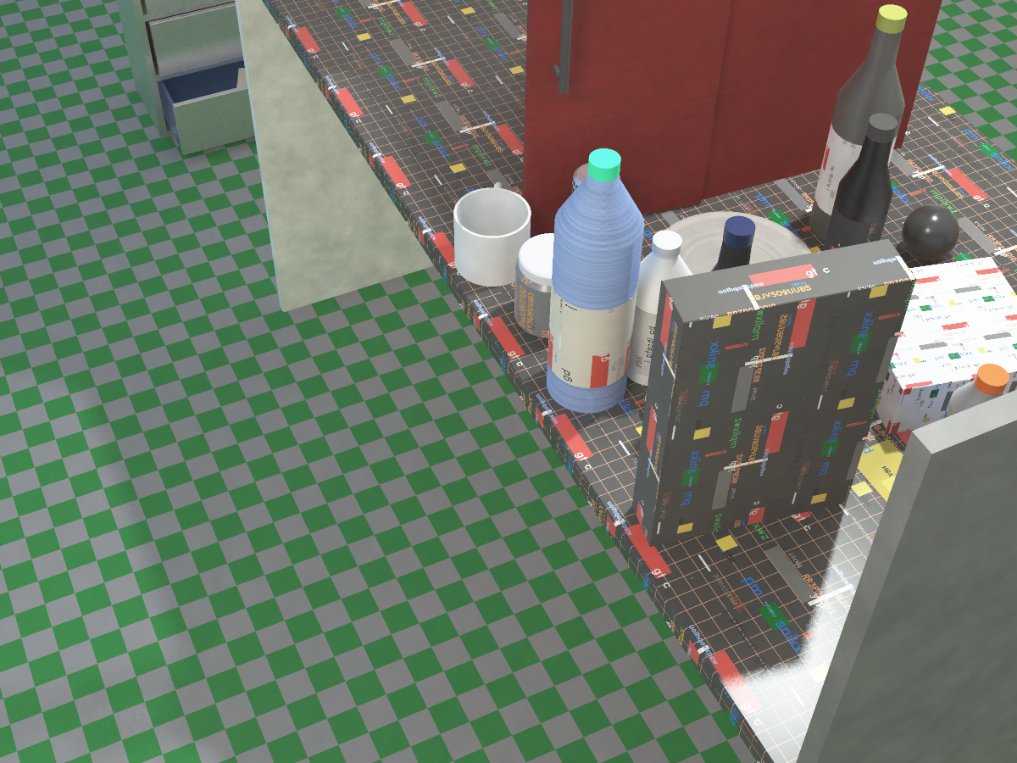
the ball @ [930, 231] to the bottle @ [594, 289] dist: 0.49 meters
the mug @ [493, 219] camera distance: 1.67 meters
the box @ [765, 387] depth (from camera): 1.24 meters
lens-to-ball @ [930, 231] distance: 1.63 meters
